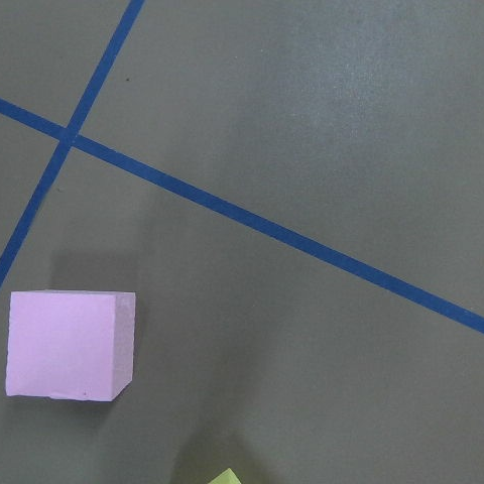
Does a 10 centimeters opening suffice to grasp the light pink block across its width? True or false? true
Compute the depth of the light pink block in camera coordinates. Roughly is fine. about 27 centimeters
